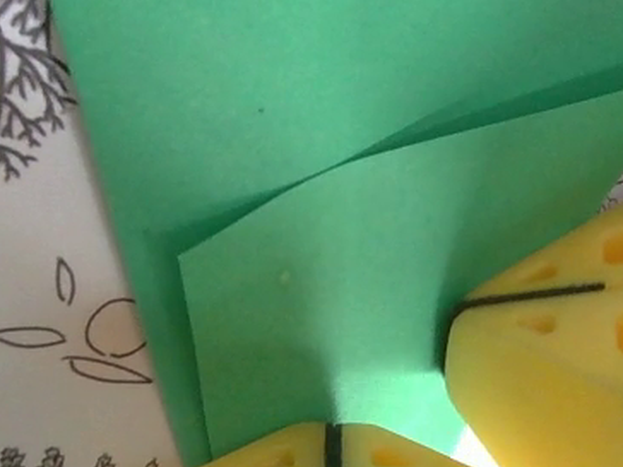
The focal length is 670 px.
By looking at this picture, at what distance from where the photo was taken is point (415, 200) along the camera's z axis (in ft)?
0.286

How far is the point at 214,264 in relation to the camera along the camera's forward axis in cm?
7.5

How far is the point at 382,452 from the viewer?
0.266ft

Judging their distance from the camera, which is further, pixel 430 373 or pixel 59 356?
pixel 430 373

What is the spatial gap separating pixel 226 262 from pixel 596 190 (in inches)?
2.52

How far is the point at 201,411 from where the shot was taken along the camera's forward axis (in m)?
0.082

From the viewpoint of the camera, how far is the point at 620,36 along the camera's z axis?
0.099 metres

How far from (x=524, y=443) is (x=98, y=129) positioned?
6.5cm

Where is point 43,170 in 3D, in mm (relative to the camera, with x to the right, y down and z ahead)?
(-25, -6, 63)

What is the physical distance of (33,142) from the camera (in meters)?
0.062

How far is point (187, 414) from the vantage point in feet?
0.266

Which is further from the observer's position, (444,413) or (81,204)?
(444,413)

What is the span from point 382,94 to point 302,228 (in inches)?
0.73

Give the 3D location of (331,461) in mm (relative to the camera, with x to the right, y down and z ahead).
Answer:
(2, 26, 78)

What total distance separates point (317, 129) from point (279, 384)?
0.033m

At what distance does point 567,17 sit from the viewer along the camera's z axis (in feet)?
0.301

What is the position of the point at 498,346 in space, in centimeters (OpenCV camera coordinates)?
(2.4, 1.5, 8.6)

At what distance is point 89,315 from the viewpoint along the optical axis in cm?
7.1

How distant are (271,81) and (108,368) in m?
0.036

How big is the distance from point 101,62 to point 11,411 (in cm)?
3.7

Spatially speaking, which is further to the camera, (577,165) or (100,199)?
(577,165)
